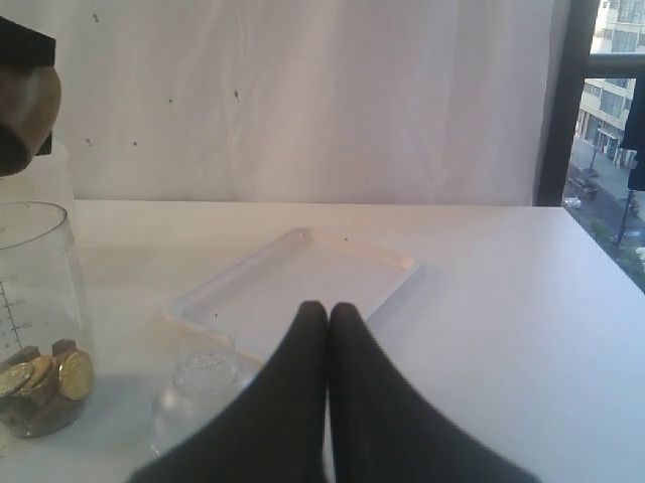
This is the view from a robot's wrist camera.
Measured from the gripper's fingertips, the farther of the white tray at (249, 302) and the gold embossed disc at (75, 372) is the white tray.
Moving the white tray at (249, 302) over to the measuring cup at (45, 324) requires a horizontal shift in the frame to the left.
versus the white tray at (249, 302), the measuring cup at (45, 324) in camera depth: closer
